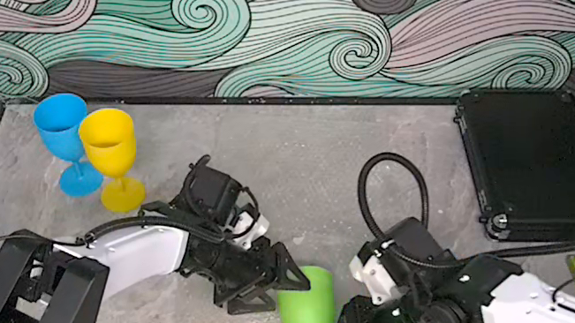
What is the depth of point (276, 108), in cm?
124.1
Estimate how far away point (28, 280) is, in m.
0.561
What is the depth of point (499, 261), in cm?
64.2
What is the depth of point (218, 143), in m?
1.164
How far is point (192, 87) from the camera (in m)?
1.252
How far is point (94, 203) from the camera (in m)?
1.092
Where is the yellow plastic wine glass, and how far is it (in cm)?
(108, 134), 102.0 cm
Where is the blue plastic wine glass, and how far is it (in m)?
(60, 117), 0.992 m
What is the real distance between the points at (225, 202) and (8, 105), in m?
0.653
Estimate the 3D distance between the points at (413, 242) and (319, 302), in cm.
25.7
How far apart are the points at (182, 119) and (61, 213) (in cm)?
28.6
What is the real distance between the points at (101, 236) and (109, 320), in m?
0.399
